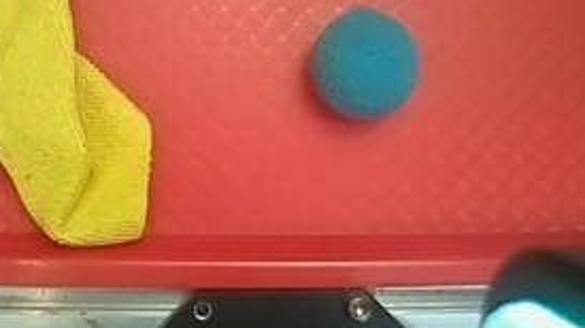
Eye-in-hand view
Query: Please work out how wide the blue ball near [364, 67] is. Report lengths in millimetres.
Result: 40
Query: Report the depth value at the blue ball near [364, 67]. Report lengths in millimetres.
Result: 250
